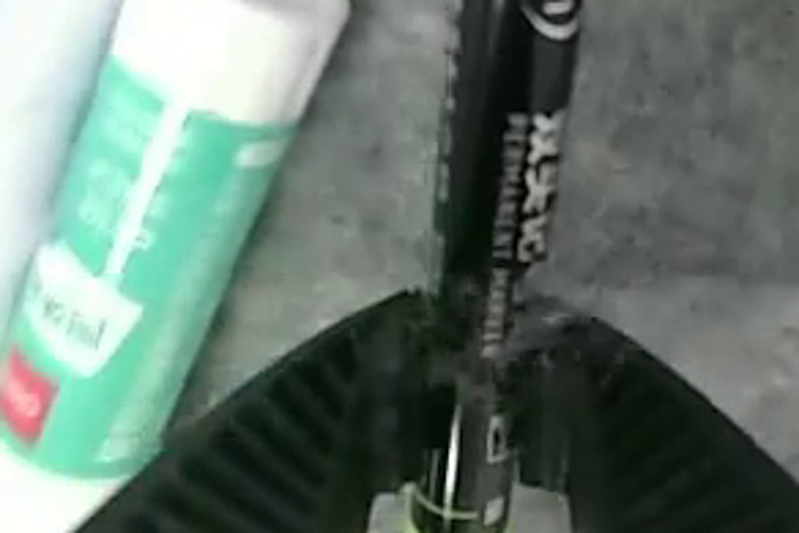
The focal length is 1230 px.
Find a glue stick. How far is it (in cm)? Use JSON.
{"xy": [228, 25], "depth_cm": 11.3}
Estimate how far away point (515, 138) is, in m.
0.105
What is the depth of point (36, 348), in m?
0.128
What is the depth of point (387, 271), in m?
0.142
